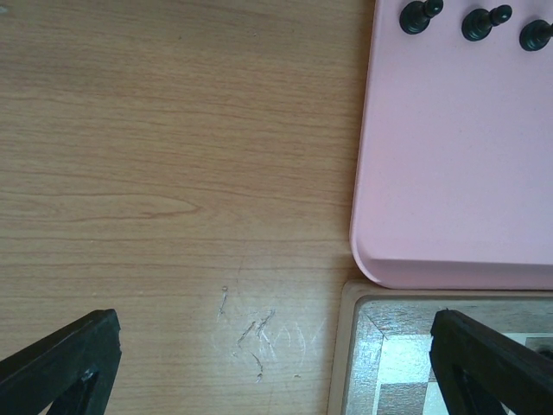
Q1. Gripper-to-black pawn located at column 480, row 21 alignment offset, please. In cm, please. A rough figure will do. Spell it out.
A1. Right eleven centimetres, up nine centimetres

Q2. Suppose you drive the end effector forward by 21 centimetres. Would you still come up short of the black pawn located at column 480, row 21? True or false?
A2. False

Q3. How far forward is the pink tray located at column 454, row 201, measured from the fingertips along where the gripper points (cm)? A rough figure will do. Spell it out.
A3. Twelve centimetres

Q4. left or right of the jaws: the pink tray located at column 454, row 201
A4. Right

